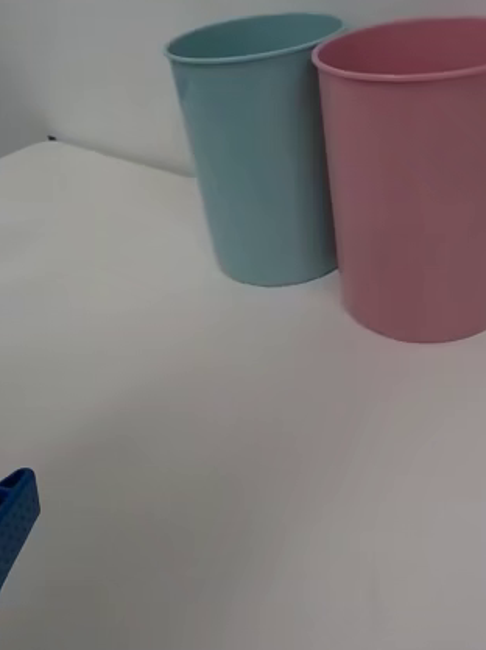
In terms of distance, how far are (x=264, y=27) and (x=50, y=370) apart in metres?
0.39

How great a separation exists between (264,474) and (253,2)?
19.23 inches

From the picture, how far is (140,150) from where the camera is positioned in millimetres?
927

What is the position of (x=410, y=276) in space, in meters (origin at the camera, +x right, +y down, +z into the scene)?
(0.131, -0.038, 0.475)

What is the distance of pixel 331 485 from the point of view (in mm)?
412

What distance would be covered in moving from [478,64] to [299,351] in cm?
27.5

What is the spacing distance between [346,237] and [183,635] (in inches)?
12.34

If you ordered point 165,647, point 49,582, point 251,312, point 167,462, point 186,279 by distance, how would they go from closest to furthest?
point 165,647
point 49,582
point 167,462
point 251,312
point 186,279

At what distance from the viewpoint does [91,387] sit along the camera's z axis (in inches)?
20.86

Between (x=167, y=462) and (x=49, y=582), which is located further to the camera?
(x=167, y=462)

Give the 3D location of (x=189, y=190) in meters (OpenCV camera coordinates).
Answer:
(-0.072, -0.181, 0.824)

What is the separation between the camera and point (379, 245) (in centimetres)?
47.3

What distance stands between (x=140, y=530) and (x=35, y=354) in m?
0.24

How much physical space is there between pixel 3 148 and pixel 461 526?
3.961 feet

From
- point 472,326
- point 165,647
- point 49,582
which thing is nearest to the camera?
point 165,647

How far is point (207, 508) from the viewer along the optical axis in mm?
413

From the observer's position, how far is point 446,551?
0.36 meters

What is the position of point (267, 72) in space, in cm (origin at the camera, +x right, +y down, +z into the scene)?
(1.9, -19.9, 47.7)

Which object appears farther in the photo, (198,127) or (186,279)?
(186,279)

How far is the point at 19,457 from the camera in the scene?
0.48m

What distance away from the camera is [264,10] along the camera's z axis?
628 millimetres

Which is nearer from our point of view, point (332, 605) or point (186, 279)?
point (332, 605)

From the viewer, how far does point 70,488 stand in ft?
1.46
